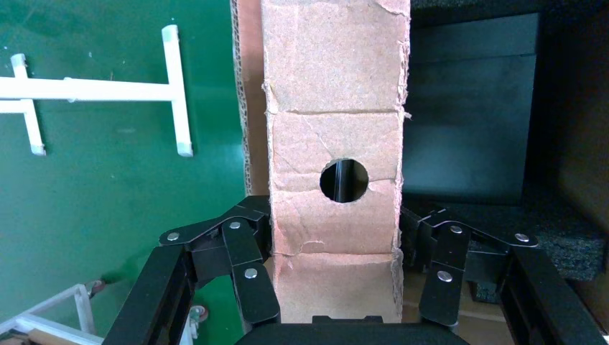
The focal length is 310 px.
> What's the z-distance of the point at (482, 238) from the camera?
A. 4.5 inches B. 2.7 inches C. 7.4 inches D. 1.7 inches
A
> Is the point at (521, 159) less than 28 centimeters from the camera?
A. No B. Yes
A
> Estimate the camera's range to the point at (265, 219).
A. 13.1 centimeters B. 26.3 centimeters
A
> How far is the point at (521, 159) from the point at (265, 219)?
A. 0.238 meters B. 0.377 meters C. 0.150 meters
B
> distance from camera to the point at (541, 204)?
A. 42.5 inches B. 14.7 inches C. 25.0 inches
B
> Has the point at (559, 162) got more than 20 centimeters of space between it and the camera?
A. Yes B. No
A
